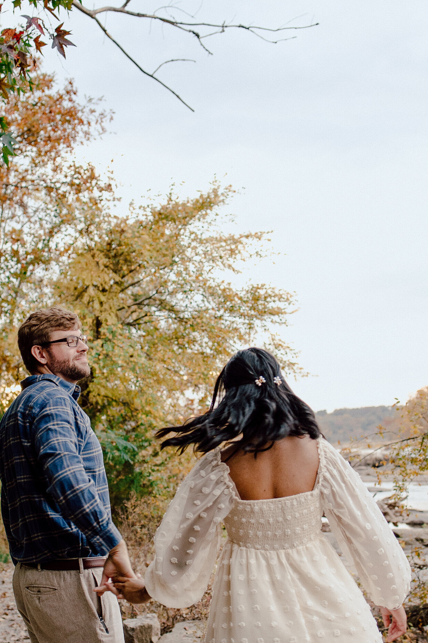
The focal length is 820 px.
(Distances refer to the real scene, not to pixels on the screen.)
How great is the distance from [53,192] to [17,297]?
221cm

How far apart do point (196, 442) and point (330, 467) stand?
47 cm

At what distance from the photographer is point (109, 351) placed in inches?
533

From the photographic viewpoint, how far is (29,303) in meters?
16.3

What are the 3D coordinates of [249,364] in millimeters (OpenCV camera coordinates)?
(121, 153, 2837)

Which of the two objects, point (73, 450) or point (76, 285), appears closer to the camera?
point (73, 450)

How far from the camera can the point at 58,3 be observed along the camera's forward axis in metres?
6.22

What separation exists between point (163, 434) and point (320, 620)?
848 millimetres

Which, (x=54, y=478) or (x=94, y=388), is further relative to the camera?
(x=94, y=388)

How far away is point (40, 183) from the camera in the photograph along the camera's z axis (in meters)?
16.6

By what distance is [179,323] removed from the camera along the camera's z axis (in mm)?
17180

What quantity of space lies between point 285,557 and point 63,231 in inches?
560

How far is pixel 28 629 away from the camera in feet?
10.5

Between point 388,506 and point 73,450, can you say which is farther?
point 388,506

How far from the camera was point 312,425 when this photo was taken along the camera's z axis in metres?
2.80

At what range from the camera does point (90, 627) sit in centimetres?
297

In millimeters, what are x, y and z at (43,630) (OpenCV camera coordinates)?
(-655, 1187, 3036)

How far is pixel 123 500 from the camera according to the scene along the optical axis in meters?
12.7

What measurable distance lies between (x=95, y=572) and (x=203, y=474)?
63 cm

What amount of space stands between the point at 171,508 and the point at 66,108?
1536 cm

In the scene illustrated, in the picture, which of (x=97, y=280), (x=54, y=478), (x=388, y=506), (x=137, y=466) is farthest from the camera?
(x=97, y=280)

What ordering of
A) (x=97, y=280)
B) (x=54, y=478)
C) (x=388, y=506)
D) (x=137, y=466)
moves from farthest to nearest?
(x=97, y=280) > (x=137, y=466) > (x=388, y=506) > (x=54, y=478)

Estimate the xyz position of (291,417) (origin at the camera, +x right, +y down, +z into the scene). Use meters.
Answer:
(0.26, 0.33, 2.74)
